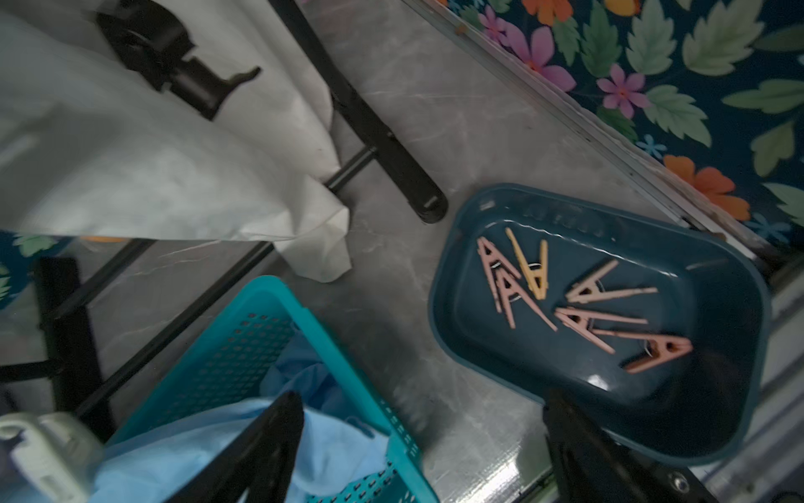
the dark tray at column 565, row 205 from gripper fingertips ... 24.6 cm
